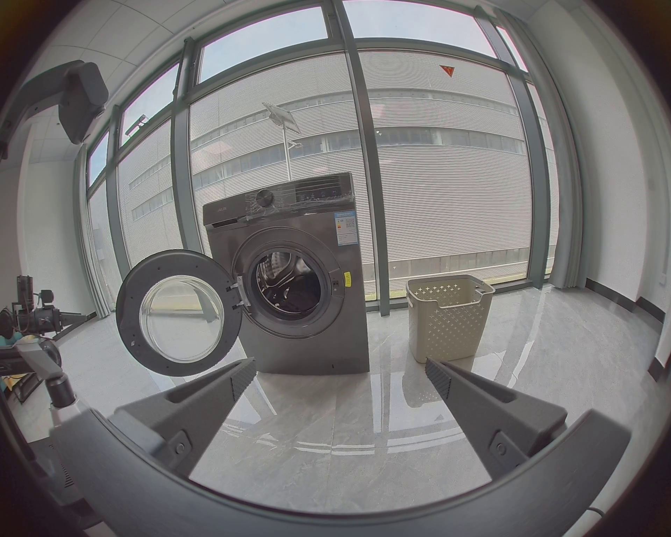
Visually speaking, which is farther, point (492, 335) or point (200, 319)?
point (492, 335)

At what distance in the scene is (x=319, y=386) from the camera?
72.4 cm

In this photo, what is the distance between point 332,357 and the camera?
2.423 ft

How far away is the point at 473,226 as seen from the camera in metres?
1.118

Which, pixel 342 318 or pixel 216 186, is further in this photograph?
pixel 216 186

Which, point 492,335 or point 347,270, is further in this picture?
point 492,335

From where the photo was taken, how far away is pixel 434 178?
1.046 metres

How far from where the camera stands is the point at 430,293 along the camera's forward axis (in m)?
0.881

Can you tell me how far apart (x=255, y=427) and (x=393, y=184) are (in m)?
1.454

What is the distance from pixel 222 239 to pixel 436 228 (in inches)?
49.49

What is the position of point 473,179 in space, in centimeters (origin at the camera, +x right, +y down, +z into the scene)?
(98.4, -63.1, 102.2)

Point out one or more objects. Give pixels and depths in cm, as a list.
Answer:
- washing machine (293, 280): 74.1 cm

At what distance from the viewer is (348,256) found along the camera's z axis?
0.610 metres

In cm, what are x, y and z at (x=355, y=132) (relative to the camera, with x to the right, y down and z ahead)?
(13.6, -91.5, 104.7)

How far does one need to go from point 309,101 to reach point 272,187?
1.006m

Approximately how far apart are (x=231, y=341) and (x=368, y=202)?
3.583ft

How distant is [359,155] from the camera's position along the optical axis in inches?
42.92

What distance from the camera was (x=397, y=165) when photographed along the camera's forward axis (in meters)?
1.040
